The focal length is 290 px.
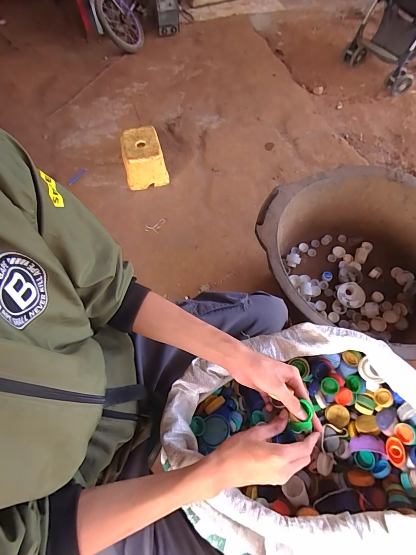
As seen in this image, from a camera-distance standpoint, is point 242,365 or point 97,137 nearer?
point 242,365

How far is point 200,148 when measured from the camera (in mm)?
1653

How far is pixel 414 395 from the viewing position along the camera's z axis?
43.6 centimetres

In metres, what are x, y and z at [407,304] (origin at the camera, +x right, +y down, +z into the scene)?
(0.592, 0.079, 0.865)

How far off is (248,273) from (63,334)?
0.92 metres

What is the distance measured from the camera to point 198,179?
1511 millimetres

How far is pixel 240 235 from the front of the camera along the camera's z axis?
1.34m

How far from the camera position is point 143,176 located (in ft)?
4.72

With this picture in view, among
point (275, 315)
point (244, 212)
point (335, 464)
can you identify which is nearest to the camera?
point (335, 464)

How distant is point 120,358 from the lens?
1.574 ft

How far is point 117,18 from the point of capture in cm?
214.8

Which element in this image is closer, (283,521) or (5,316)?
(5,316)

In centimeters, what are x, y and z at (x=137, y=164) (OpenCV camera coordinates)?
(-33.4, -53.4, 138.3)

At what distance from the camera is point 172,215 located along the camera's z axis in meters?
1.39

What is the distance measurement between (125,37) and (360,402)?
2760mm

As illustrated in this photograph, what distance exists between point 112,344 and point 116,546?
27.8 cm

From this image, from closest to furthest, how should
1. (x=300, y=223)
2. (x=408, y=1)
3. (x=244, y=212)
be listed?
(x=300, y=223) → (x=244, y=212) → (x=408, y=1)

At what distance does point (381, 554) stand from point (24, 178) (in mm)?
607

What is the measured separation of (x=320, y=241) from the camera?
3.260ft

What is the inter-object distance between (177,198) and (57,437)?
1299 mm

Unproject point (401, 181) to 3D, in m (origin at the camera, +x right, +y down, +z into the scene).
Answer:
(0.542, -0.268, 0.817)

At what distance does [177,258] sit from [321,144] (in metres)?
1.07

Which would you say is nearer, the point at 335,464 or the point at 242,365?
the point at 242,365
